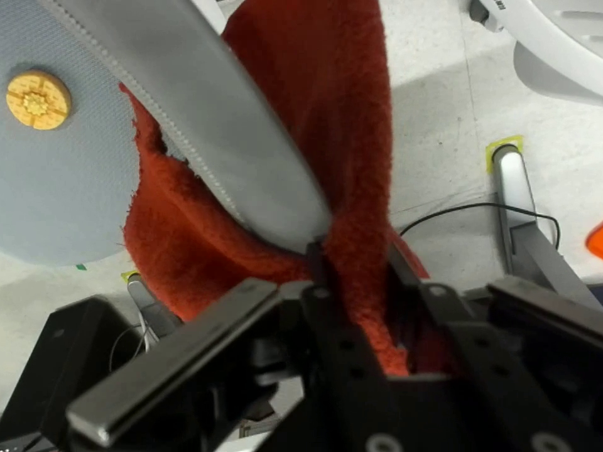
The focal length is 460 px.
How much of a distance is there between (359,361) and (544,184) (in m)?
1.342

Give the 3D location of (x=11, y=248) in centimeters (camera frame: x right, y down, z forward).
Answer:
(-46.9, 3.6, 72.1)

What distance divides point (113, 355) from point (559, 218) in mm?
1337

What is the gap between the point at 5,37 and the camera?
53.3cm

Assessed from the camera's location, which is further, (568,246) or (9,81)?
(568,246)

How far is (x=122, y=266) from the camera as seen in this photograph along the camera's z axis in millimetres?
1349

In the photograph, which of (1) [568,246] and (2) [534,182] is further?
(1) [568,246]

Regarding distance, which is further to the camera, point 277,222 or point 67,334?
point 67,334

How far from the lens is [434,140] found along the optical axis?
1173 millimetres

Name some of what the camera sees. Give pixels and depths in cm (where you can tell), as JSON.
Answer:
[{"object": "towel", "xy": [355, 238]}, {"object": "yellow disc", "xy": [39, 99], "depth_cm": 55.9}]

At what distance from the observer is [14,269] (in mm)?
1334

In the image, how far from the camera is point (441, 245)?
1.359 metres

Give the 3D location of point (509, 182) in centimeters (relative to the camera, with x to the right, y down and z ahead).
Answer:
(53.0, -11.2, 121.3)

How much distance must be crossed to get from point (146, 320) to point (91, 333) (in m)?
0.165

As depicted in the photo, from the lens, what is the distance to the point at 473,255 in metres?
1.387

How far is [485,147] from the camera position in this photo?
3.913ft

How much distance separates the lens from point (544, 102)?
3.710ft

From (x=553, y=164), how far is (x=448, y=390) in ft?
4.308
